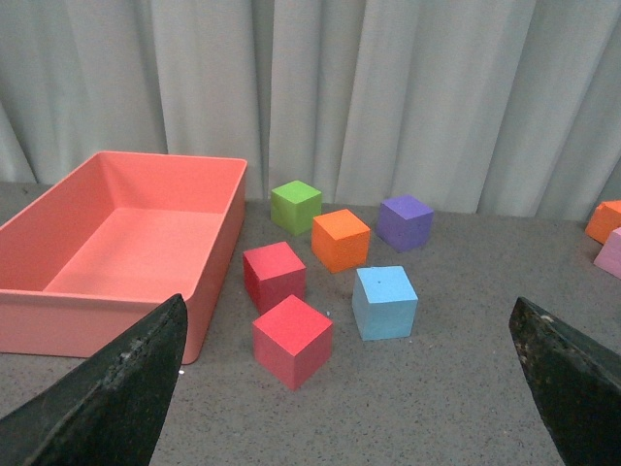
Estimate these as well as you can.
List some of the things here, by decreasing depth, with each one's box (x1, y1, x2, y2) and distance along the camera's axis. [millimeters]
orange cube: [585, 200, 621, 244], 645 mm
green cube: [271, 181, 322, 235], 601 mm
pink plastic bin: [0, 152, 247, 364], 600 mm
pink cube: [594, 228, 621, 279], 588 mm
purple cube: [376, 195, 434, 252], 575 mm
orange cube: [311, 209, 371, 273], 521 mm
pink cube: [243, 242, 306, 315], 456 mm
light blue cube: [352, 266, 418, 341], 421 mm
pink cube: [253, 295, 333, 390], 372 mm

